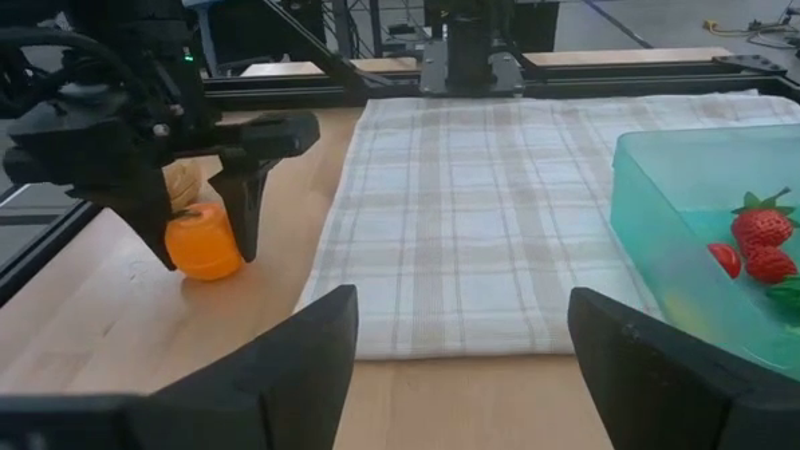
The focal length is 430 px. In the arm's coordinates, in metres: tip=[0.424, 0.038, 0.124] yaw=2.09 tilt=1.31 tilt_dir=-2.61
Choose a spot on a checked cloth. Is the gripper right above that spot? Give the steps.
Checked cloth: pixel (465, 235)
Where the gripper would land: below the picture
Gap right in the picture ≈ 0.012 m
Gap up in the picture ≈ 0.198 m
Picture right, in the arm's axes = (cos(yaw), sin(yaw)) = (cos(2.09), sin(2.09)) = (-0.496, 0.868)
Picture up, in the arm's axes = (-sin(yaw), cos(yaw)) = (-0.868, -0.496)
Move = gap right · picture right + gap up · picture up = 0.012 · (-0.496, 0.868) + 0.198 · (-0.868, -0.496) = (-0.178, -0.088) m
Goal = tip + move = (0.424, 0.038) + (-0.178, -0.088) = (0.246, -0.050) m
Length of the move = √((-0.178)² + (-0.088)²) = 0.199 m
Lined up (within 0.02 m)? 0.199 ≥ 0.02, so no
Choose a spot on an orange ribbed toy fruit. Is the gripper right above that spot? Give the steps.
Orange ribbed toy fruit: pixel (201, 240)
Where the gripper would land: below the picture
Gap right in the picture ≈ -0.169 m
Gap up in the picture ≈ 0.158 m
Picture right, in the arm's axes = (cos(yaw), sin(yaw)) = (cos(2.09), sin(2.09)) = (-0.496, 0.868)
Picture up, in the arm's axes = (-sin(yaw), cos(yaw)) = (-0.868, -0.496)
Move = gap right · picture right + gap up · picture up = -0.169 · (-0.496, 0.868) + 0.158 · (-0.868, -0.496) = (-0.053, -0.225) m
Goal = tip + move = (0.424, 0.038) + (-0.053, -0.225) = (0.371, -0.187) m
Length of the move = √((-0.053)² + (-0.225)²) = 0.231 m
Lined up (within 0.02 m)? 0.231 ≥ 0.02, so no
